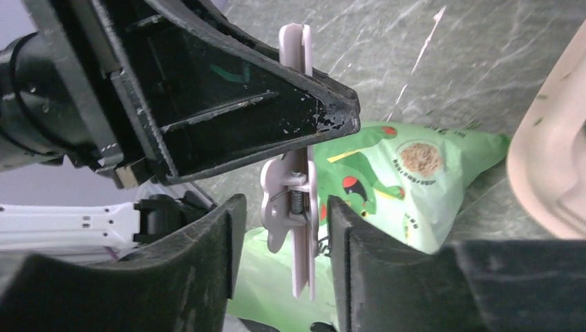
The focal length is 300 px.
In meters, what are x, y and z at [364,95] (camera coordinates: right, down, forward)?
(0.098, -0.102, 0.444)

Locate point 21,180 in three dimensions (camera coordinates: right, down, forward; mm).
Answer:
(-546, 32, 584)

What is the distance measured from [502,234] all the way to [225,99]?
0.329m

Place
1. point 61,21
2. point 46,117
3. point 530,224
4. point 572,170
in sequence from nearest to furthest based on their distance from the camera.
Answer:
point 61,21 → point 46,117 → point 572,170 → point 530,224

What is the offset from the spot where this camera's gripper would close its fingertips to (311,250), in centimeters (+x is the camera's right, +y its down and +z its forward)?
(1.2, 2.6, 0.5)

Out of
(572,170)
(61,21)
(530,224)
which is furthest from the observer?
(530,224)

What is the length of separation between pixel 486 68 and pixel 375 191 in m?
0.208

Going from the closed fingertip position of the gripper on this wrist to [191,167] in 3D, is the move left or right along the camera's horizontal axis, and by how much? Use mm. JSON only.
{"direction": "left", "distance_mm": 40}

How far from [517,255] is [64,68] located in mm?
139

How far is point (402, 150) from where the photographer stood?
0.990 ft

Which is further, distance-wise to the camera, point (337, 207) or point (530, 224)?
point (530, 224)

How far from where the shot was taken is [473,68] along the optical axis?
0.364 metres

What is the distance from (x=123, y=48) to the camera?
10.5cm

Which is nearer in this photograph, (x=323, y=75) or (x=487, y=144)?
(x=323, y=75)

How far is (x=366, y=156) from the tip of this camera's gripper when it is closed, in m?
0.192

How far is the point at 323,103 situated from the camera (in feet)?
0.393

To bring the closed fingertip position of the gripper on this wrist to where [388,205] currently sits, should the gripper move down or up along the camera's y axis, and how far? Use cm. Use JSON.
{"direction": "down", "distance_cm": 2.2}

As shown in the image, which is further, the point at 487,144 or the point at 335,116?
the point at 487,144

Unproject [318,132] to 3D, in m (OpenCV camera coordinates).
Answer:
(0.008, -0.013, 0.124)

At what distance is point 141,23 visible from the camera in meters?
0.109

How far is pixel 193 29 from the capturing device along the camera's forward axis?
0.107 m

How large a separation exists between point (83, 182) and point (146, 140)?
2.285 feet

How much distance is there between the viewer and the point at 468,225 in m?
0.335

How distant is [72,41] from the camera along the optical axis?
105mm

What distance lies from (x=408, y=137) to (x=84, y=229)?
427 mm

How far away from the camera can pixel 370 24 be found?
462 mm

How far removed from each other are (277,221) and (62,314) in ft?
0.323
